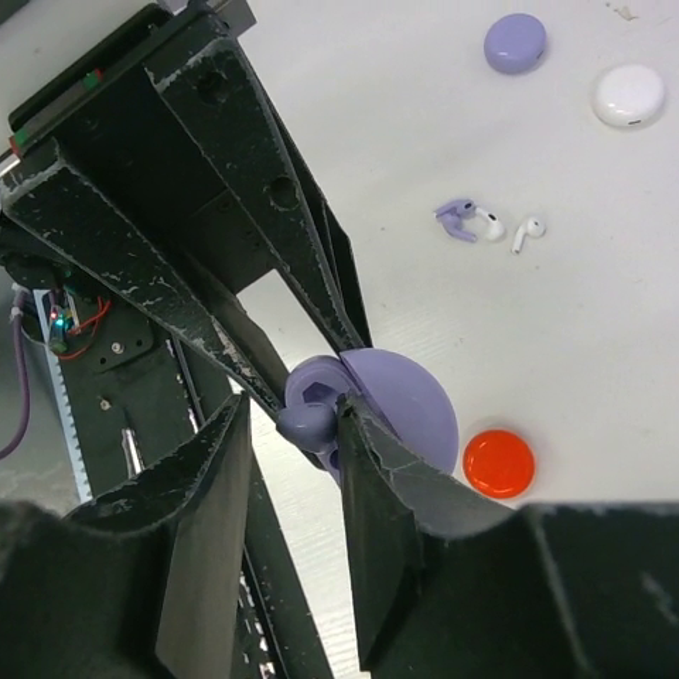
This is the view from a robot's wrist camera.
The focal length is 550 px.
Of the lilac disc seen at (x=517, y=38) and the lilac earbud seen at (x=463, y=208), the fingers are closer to the lilac earbud.
